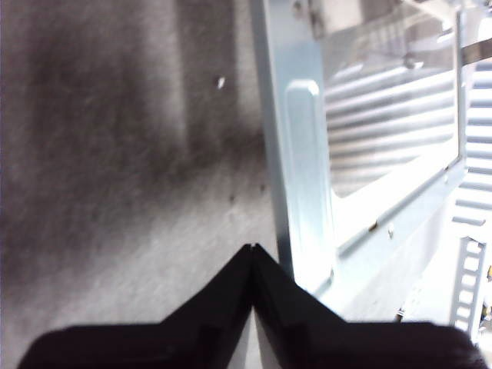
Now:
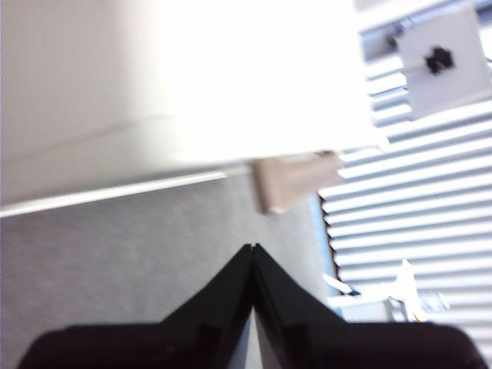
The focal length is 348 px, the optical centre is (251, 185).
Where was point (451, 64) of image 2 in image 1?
out of view
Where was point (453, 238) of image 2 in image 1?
out of view
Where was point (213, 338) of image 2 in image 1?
on the gripper
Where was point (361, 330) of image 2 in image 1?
on the gripper
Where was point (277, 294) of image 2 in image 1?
on the gripper
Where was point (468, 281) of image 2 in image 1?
out of view
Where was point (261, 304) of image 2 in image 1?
on the gripper
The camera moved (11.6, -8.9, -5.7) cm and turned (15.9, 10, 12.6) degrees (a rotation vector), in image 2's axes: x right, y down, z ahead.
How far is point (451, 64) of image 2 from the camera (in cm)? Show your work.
Same point in image 1: out of view, so can't triangulate
Depth by eye ≈ 90.2 cm
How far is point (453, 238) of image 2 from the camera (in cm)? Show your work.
Same point in image 1: out of view, so can't triangulate
Depth by eye ≈ 207.9 cm
